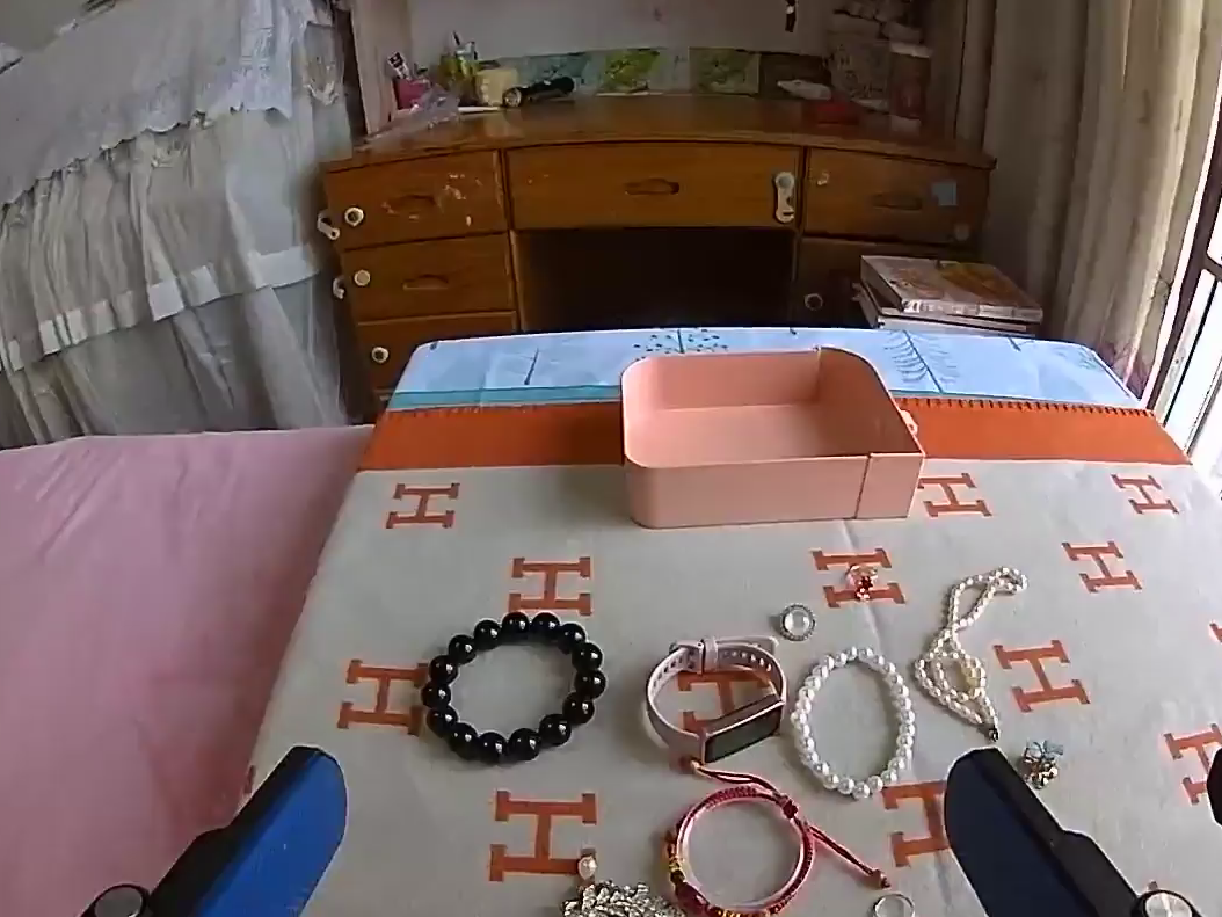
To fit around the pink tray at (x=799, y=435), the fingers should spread 0.194 meters.
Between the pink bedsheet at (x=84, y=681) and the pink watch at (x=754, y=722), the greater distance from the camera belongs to the pink bedsheet.
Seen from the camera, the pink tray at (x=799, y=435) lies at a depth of 0.488 meters.
